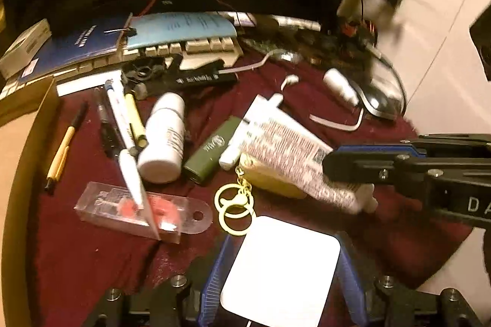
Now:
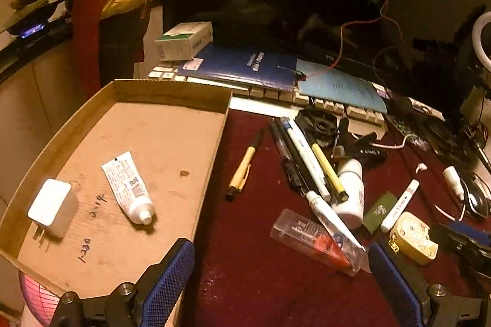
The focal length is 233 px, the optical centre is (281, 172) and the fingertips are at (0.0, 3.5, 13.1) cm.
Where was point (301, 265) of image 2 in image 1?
[116, 245]
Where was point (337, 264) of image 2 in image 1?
[150, 232]
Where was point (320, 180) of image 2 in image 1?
[126, 133]
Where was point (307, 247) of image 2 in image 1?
[111, 220]
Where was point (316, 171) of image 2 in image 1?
[125, 124]
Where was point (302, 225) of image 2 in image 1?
[104, 195]
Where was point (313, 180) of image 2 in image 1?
[121, 136]
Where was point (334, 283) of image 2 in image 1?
[157, 258]
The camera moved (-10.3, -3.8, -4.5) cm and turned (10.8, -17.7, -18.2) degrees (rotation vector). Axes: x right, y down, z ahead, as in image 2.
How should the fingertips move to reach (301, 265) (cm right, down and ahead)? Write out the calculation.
Same point in image 1: (116, 245)
Lens distortion: too large to triangulate
Estimated depth ≈ 19.0 cm
Right of the camera ≈ 1.7 cm
Down from the camera ≈ 8.1 cm
Offset = (right, down, depth) - fingertips = (1.7, 8.1, 19.0) - (0.0, 3.5, 13.1) = (1.7, 4.6, 5.9) cm
Is that point where the fingertips would close? no
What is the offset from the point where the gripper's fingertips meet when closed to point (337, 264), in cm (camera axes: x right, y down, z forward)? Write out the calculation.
Same point in image 1: (150, 232)
Lens distortion: too large to triangulate
Estimated depth ≈ 18.9 cm
Right of the camera ≈ 4.9 cm
Down from the camera ≈ 8.1 cm
Offset = (right, down, depth) - fingertips = (4.9, 8.1, 18.9) - (0.0, 3.5, 13.1) = (4.9, 4.6, 5.8) cm
Is that point where the fingertips would close? no
